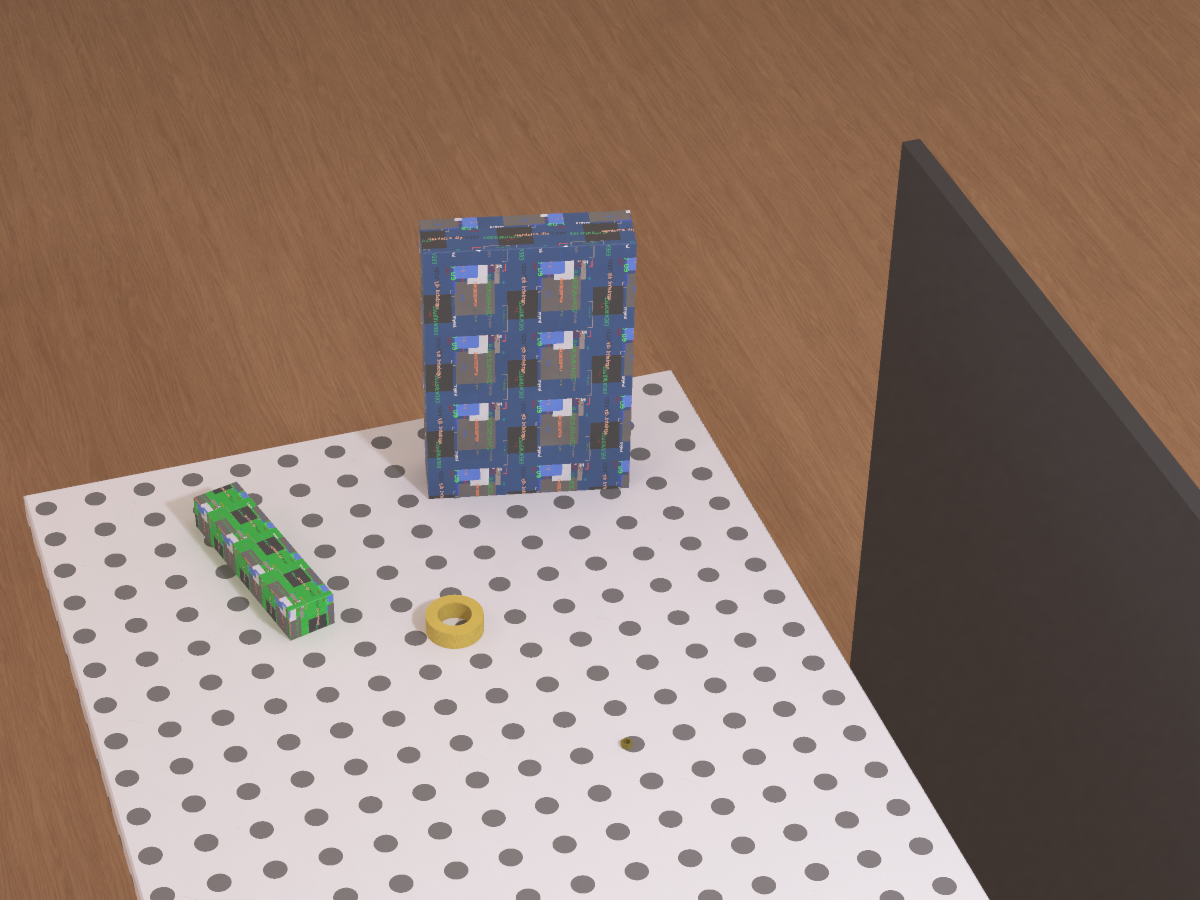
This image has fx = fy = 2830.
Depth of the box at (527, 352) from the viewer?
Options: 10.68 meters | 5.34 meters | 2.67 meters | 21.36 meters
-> 2.67 meters
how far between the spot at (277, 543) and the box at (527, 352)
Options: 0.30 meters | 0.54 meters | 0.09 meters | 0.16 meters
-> 0.30 meters
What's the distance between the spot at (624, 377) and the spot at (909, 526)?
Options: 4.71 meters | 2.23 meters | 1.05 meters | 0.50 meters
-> 0.50 meters
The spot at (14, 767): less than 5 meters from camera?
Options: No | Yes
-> Yes
